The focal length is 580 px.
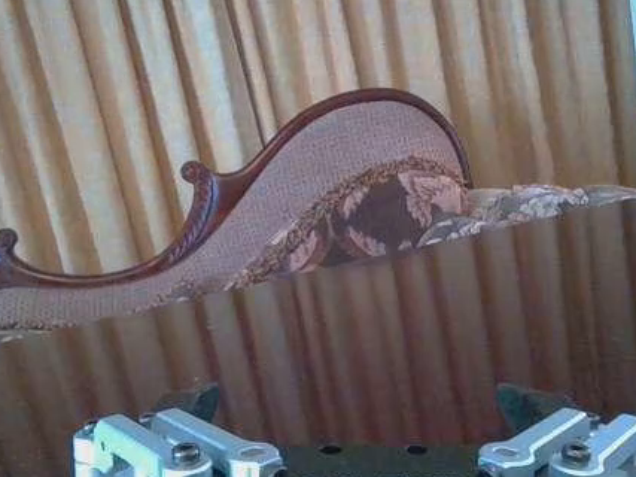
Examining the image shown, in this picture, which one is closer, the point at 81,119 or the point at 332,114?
the point at 332,114

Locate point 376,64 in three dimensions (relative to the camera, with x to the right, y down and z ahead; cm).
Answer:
(22.5, -66.8, 226.8)

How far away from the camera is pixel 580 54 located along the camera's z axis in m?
2.374

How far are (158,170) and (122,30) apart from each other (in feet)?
1.656

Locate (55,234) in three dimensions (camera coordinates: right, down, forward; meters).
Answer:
(-0.961, -0.013, 2.158)

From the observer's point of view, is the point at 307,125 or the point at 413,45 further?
the point at 413,45

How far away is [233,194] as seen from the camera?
5.643 feet

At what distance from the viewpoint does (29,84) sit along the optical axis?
6.850ft

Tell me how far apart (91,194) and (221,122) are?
1.782 ft

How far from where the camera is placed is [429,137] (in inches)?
67.63

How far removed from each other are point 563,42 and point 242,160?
1.396m

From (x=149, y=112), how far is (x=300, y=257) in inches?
40.40

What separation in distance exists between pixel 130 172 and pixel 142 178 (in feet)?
0.156

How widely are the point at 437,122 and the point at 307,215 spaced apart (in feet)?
1.789

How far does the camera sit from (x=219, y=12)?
6.978 ft

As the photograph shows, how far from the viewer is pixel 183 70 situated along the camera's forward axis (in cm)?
212.7

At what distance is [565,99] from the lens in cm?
240.3

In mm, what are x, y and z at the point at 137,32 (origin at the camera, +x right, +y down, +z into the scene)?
(-639, -733, 2109)

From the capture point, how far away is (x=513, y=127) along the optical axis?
236.7 cm

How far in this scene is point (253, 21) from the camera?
2.179 metres
